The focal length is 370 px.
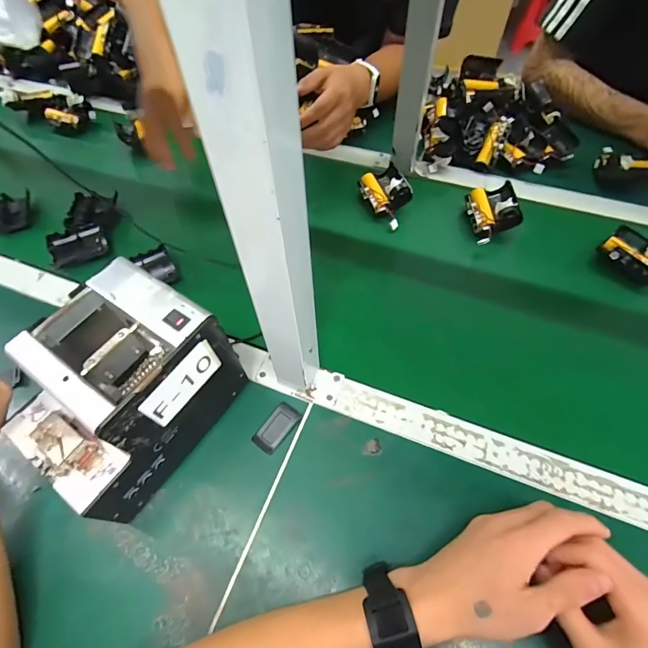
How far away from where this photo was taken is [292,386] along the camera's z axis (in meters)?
0.437

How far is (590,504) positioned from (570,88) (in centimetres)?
71.1

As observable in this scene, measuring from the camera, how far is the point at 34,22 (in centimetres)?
16.2

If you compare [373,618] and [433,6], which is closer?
[373,618]

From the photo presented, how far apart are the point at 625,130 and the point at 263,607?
88.8 centimetres

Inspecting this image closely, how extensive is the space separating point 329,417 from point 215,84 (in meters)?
0.333

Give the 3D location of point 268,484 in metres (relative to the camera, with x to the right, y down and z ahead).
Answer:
(-0.056, 0.164, 0.380)

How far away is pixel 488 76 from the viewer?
2.328 ft

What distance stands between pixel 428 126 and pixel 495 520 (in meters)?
0.624

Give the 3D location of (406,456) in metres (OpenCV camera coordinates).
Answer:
(0.087, 0.139, 0.392)

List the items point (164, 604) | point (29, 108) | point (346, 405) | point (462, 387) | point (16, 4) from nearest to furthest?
point (16, 4) → point (164, 604) → point (346, 405) → point (462, 387) → point (29, 108)

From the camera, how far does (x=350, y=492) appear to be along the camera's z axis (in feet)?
1.235

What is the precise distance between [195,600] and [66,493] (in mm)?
145

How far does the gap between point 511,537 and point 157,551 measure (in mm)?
313

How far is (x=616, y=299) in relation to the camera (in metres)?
0.514

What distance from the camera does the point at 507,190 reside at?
0.567 meters

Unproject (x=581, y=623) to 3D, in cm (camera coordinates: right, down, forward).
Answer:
(18.9, 22.0, 27.4)

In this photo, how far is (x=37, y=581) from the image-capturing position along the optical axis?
0.341m

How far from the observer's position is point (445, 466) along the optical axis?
0.385m

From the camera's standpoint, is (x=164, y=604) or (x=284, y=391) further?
(x=284, y=391)

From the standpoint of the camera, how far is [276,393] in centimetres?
43.2

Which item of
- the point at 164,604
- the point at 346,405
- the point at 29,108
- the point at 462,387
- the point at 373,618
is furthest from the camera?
the point at 29,108

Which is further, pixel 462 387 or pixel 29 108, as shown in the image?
pixel 29 108
